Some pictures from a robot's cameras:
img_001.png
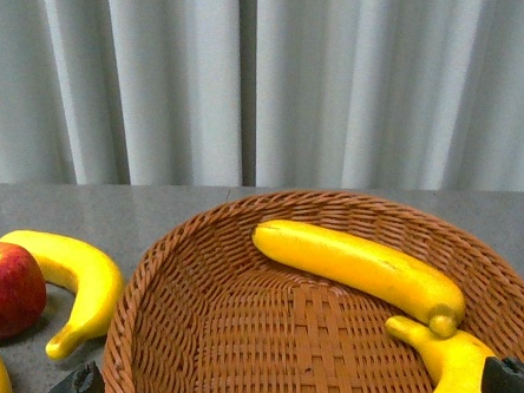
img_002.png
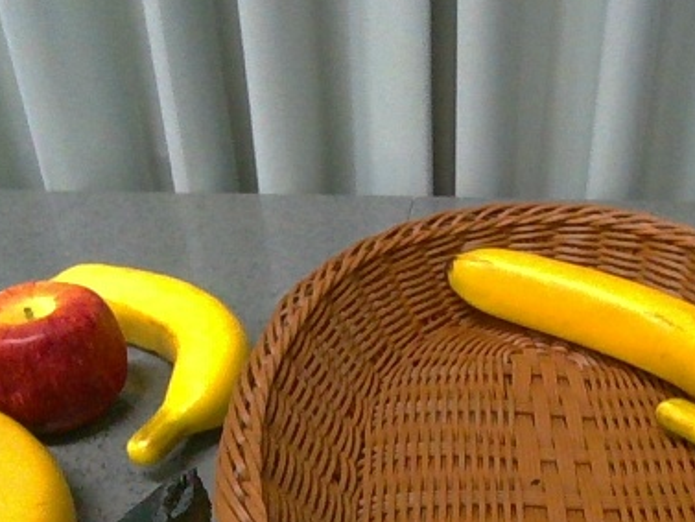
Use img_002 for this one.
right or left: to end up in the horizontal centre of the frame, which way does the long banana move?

right

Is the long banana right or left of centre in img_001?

left

